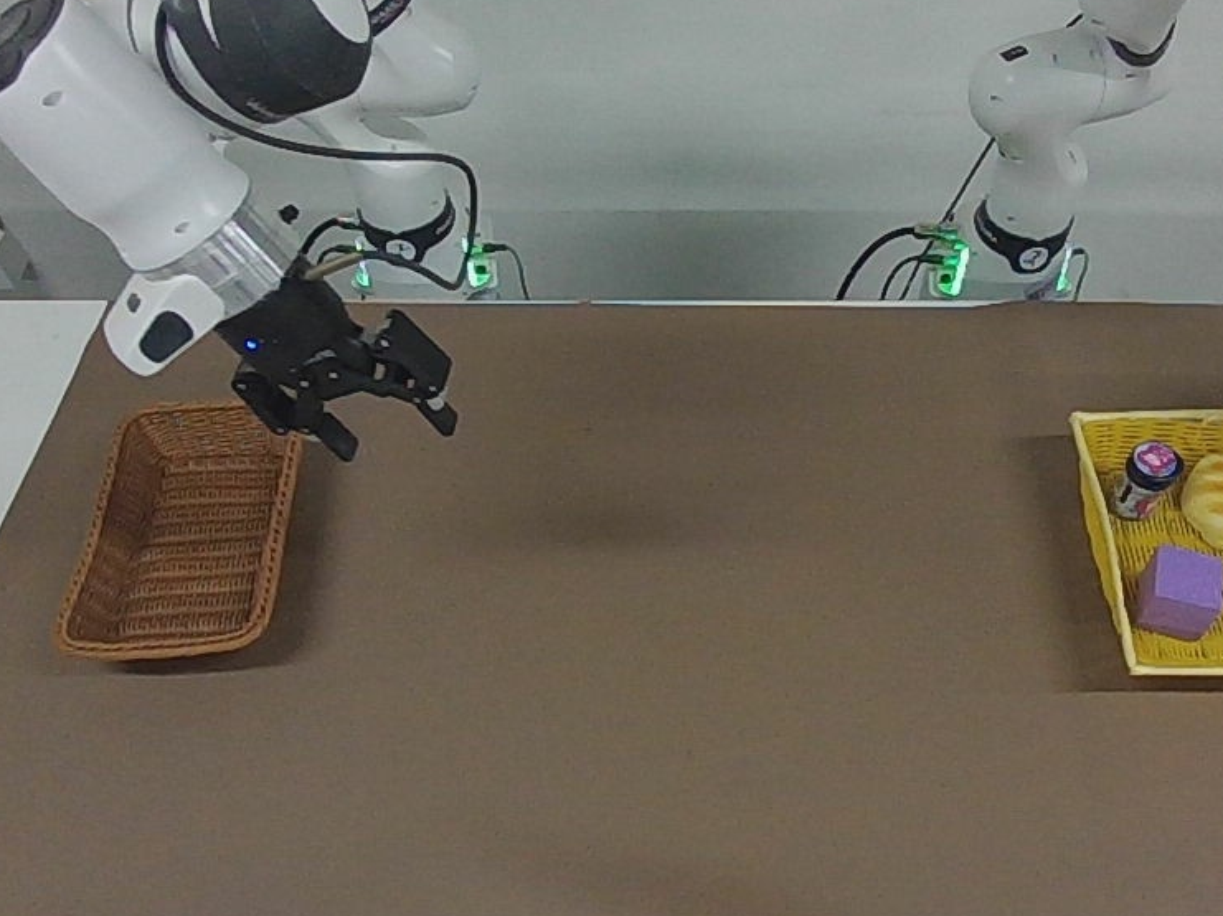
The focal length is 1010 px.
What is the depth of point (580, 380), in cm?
117.4
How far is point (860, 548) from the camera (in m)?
1.042
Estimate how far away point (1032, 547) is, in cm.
104.5
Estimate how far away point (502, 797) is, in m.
0.881
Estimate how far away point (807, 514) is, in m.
1.067
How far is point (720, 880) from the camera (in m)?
0.843
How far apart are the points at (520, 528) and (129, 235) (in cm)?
53.3
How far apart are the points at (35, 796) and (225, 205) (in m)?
0.600
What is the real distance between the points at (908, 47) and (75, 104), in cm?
141.5
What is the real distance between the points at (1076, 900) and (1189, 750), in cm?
18.4
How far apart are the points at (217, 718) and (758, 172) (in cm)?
133.7
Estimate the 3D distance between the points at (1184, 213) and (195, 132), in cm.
186.2
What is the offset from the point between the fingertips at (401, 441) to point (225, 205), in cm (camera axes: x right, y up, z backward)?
-5.1, 12.8, 17.7
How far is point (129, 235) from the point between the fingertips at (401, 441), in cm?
24.1
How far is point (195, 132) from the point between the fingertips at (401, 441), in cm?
25.9
